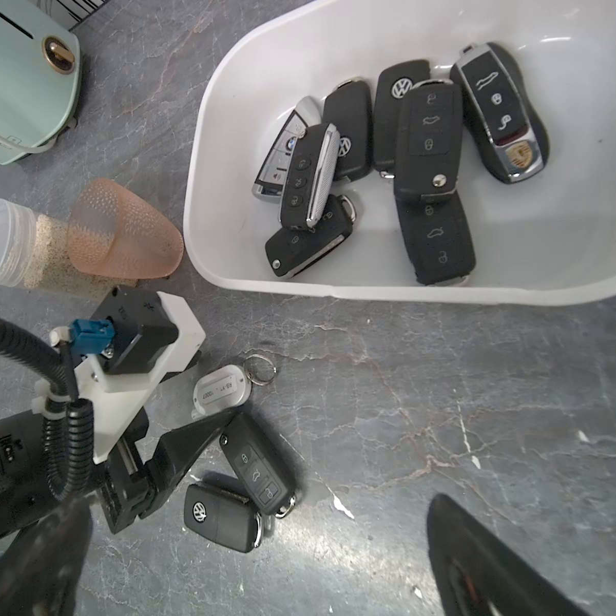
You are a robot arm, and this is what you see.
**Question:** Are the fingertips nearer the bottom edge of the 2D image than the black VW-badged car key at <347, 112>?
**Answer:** yes

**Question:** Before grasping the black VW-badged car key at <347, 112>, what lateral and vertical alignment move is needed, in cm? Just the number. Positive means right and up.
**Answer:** (5.7, 9.4)

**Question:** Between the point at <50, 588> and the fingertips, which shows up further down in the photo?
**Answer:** the point at <50, 588>

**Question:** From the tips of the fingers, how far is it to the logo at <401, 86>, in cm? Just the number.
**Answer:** 23.6

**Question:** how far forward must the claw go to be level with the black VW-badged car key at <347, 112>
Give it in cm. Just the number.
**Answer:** 20.4

